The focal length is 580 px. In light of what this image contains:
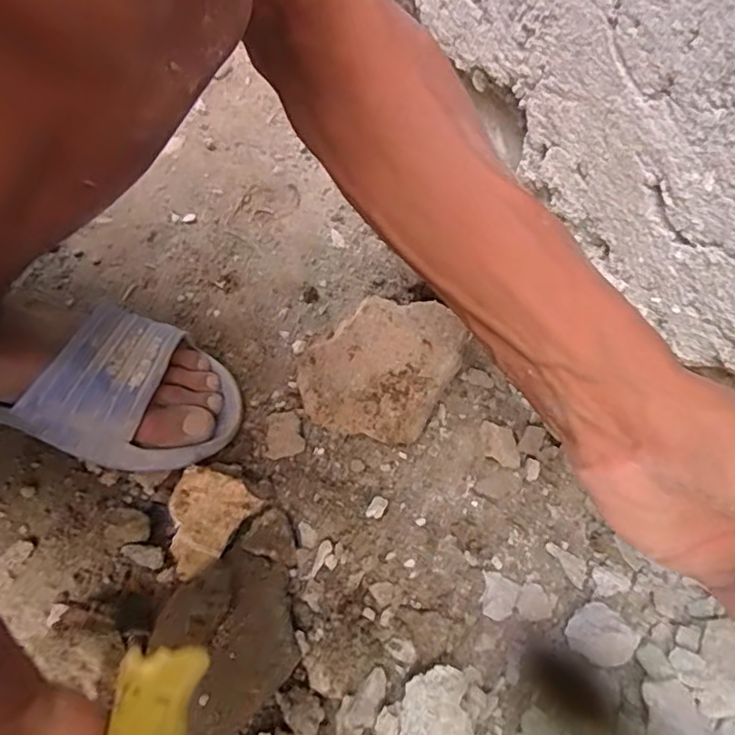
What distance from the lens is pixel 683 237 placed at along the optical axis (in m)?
0.344

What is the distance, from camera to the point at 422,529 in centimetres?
37.2

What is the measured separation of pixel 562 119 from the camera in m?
0.411

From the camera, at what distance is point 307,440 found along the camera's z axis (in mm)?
420

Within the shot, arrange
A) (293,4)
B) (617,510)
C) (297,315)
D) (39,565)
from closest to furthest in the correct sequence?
1. (617,510)
2. (293,4)
3. (39,565)
4. (297,315)

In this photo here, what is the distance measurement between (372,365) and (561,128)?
0.219m

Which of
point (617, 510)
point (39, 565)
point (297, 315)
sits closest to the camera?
point (617, 510)

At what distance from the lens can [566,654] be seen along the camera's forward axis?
1.087 feet

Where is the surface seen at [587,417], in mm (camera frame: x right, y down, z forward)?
(83, 19, 215)

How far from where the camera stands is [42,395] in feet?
1.290

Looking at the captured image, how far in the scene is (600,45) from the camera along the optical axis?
357 millimetres

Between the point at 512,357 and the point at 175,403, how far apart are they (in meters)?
0.278

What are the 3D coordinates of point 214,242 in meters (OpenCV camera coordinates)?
(-0.141, -0.117, 0.545)

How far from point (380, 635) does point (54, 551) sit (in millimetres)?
226

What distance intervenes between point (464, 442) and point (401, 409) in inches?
1.94

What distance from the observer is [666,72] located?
1.052 ft

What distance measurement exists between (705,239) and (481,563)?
9.20 inches

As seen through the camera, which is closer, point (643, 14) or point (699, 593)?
point (643, 14)

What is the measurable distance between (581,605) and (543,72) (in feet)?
1.188

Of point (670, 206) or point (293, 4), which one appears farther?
point (670, 206)

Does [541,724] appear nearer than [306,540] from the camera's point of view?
Yes

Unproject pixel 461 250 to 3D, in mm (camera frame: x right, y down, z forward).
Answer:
(41, -50, 246)

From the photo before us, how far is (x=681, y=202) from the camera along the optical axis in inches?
13.28
